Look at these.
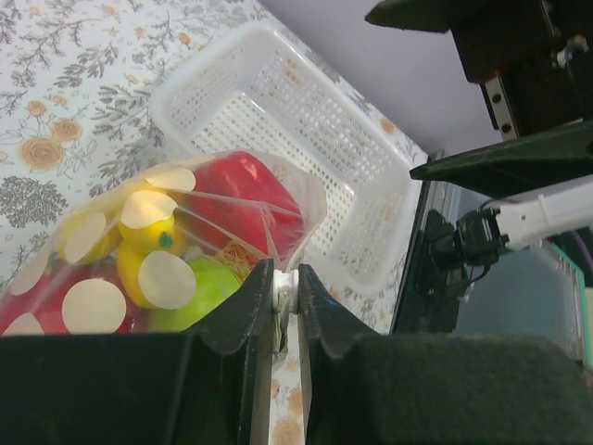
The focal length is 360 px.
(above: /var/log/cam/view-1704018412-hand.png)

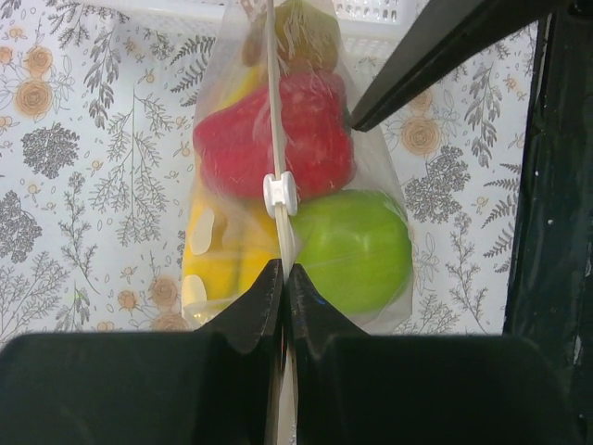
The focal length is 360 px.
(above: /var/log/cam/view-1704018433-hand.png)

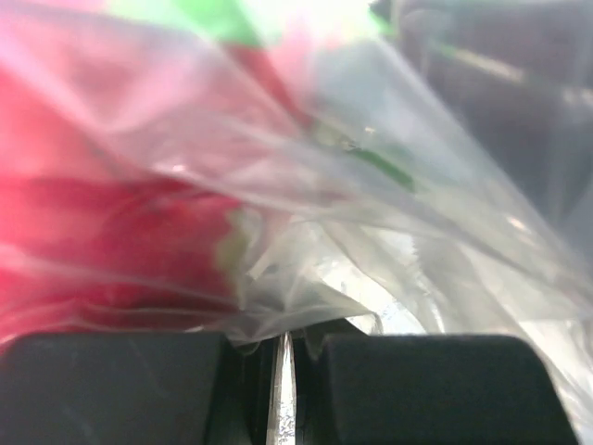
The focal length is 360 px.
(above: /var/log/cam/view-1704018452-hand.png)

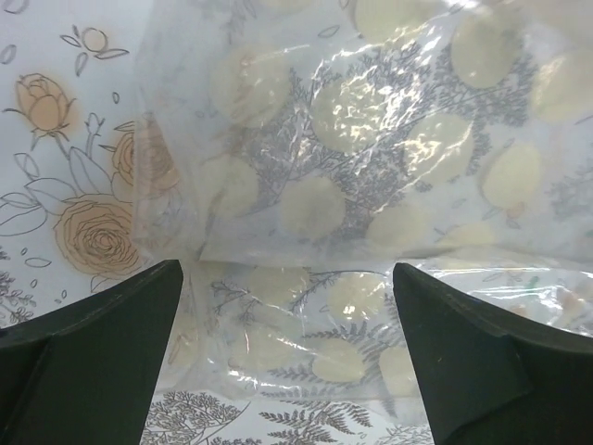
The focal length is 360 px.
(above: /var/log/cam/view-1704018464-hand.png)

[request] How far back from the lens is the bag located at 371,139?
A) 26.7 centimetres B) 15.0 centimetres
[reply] B)
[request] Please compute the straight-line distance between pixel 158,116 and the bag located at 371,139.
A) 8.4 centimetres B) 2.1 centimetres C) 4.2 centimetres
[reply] A)
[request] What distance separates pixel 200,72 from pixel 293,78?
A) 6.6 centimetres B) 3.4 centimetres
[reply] B)
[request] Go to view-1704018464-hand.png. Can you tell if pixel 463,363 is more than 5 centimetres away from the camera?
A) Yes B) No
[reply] A)
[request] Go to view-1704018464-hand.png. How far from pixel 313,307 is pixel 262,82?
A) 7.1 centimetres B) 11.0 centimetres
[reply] B)
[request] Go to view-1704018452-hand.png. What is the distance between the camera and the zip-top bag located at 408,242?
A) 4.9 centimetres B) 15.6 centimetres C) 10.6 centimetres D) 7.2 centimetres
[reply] B)
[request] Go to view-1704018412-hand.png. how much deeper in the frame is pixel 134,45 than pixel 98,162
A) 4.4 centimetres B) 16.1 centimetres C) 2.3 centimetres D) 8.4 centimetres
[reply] D)
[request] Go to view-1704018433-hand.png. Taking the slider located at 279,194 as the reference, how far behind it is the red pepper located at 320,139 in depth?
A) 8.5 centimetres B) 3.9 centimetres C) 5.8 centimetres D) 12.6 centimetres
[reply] C)
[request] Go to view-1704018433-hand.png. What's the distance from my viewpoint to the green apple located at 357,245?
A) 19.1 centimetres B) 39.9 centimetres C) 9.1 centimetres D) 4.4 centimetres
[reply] A)
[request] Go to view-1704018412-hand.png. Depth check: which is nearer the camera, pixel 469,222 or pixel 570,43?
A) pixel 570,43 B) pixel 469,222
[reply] A)
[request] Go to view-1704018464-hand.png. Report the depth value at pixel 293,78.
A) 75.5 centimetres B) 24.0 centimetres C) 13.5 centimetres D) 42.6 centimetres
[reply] C)
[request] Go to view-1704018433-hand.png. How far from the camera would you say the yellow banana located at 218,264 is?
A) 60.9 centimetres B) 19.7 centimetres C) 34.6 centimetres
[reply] B)
